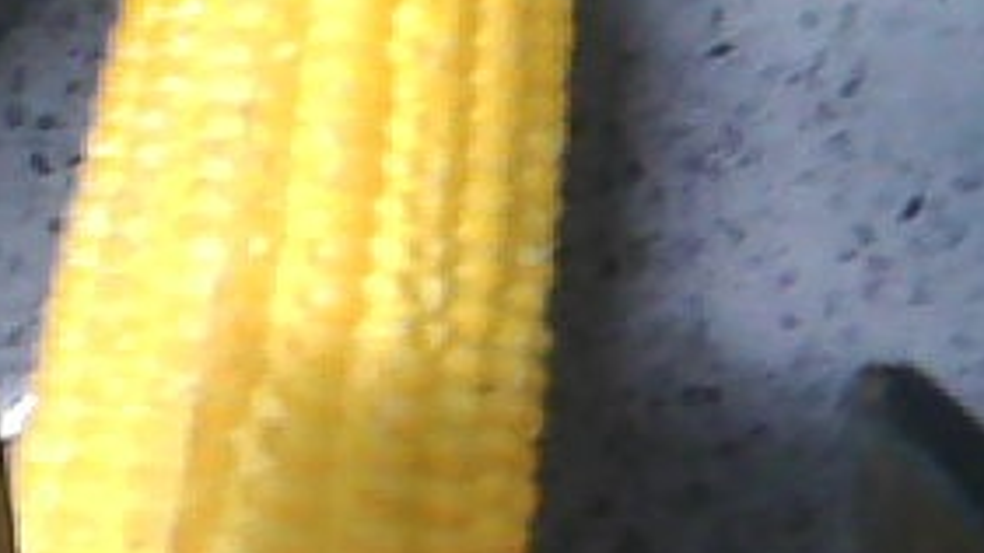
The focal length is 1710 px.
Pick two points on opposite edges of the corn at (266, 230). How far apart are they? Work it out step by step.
Real span ≈ 4.7 cm
Endpoints: (76, 206), (552, 267)
Span in pixels = √((552 - 76)² + (267 - 206)²) = 480 px
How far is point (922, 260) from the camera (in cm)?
19.0
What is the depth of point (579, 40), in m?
0.203
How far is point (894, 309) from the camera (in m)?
0.189
